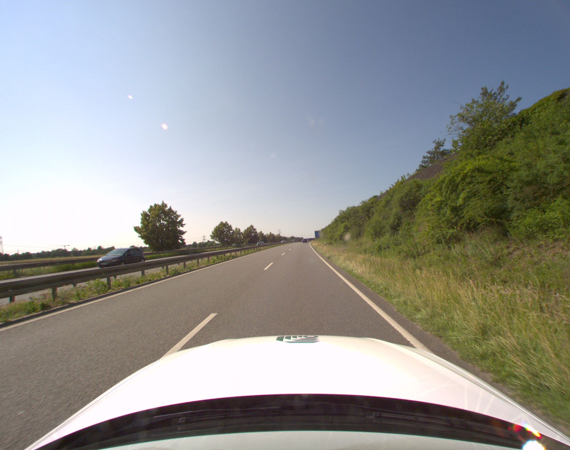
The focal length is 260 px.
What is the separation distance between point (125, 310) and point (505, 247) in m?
11.3

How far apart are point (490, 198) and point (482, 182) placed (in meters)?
0.67

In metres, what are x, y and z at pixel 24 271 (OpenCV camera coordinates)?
(-16.67, 3.01, 16.95)

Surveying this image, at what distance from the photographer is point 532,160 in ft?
33.8

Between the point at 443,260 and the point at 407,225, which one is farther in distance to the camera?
the point at 407,225

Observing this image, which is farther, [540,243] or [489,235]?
[489,235]

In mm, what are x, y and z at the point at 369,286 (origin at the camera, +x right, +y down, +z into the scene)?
(2633, 1922, 7888)

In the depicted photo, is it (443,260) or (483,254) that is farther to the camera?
(443,260)

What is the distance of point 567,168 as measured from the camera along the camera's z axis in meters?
6.93

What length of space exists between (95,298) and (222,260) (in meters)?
13.8

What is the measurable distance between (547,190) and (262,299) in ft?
30.8

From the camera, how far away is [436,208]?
1213 centimetres

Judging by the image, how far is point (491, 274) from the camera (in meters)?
7.41

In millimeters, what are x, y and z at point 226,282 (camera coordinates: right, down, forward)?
(-2118, 2099, 9399)

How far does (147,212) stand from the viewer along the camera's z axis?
131ft

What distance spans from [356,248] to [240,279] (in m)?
16.9

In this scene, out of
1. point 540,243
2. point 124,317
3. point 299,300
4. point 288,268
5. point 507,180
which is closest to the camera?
point 124,317

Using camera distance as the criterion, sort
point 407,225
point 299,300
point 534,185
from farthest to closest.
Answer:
point 407,225
point 534,185
point 299,300

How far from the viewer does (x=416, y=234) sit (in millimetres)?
14840

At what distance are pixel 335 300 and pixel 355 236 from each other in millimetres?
24188

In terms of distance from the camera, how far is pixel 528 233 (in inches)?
305

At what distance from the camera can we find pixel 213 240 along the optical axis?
69.8 m

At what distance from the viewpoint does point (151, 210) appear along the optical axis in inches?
1620
